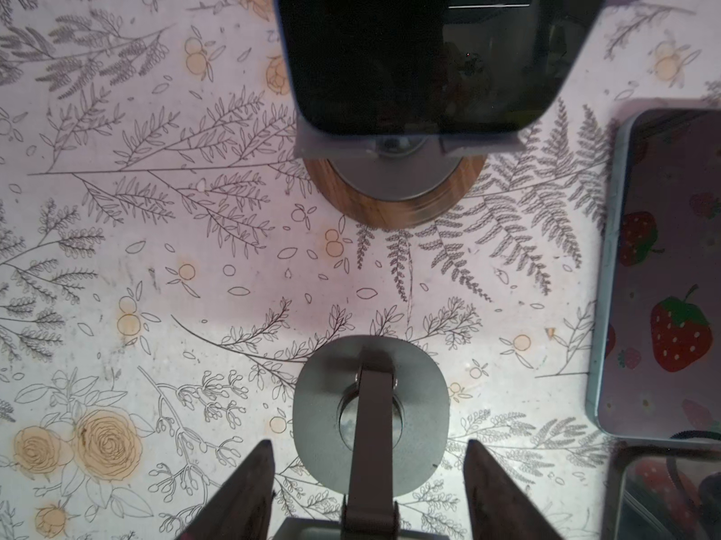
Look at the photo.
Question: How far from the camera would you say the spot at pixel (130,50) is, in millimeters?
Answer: ~160 mm.

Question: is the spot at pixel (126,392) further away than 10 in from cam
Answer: Nope.

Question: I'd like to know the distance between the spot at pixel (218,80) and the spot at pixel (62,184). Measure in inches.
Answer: ~3.8 in.

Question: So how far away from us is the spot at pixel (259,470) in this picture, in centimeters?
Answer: ~7.9 cm.

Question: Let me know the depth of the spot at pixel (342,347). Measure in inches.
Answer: ~6.2 in.

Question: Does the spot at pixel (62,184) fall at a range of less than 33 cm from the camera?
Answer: Yep.

